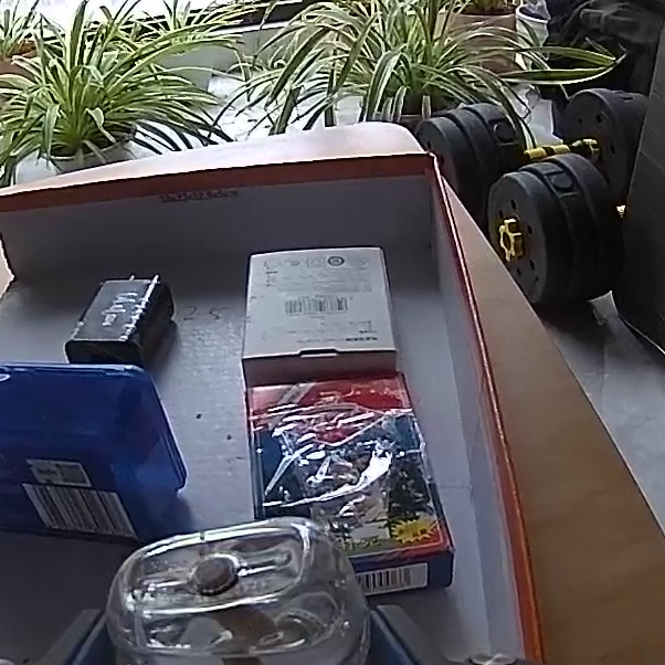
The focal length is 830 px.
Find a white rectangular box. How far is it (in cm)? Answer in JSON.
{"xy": [318, 307], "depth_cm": 32.4}
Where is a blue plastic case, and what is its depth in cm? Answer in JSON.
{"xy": [73, 451], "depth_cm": 24.8}
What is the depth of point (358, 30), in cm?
116.4
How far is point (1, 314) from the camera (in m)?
0.408
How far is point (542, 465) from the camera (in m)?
0.277
